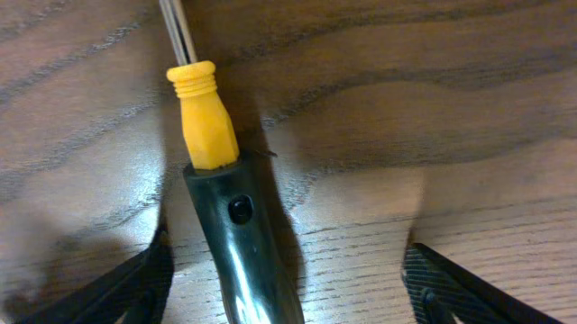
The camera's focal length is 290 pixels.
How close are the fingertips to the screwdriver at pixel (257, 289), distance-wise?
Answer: 1.8 cm, roughly.
